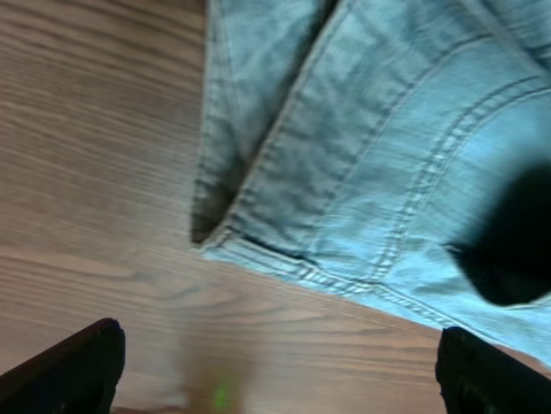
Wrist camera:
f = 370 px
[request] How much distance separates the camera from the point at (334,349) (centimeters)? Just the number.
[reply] 28.1
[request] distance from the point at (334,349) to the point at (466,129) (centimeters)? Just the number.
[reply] 18.5
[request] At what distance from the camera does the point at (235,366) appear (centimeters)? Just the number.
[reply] 29.9
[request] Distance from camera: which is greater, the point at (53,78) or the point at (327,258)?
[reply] point at (327,258)
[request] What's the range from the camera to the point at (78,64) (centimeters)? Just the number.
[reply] 17.0
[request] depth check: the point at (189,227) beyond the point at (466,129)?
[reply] Yes.
